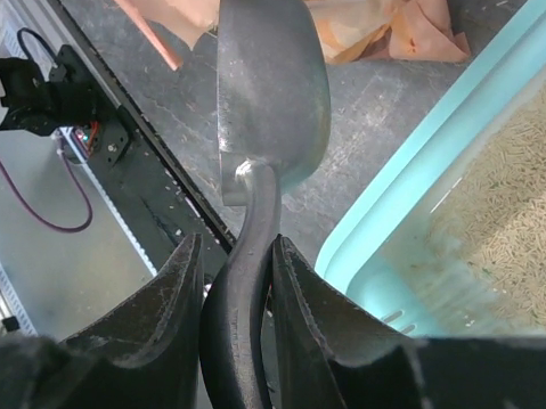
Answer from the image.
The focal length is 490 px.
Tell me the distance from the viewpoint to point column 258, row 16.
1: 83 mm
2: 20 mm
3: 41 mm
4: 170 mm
4: 170 mm

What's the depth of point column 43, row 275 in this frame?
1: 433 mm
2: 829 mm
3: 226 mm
2: 829 mm

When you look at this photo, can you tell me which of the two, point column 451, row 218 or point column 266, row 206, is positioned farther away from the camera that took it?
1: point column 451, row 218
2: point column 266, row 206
1: point column 451, row 218

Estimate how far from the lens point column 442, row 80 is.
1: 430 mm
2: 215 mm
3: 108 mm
1: 430 mm

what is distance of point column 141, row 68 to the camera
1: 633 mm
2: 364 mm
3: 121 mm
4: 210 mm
1: 633 mm

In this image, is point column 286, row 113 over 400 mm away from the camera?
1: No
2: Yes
1: No

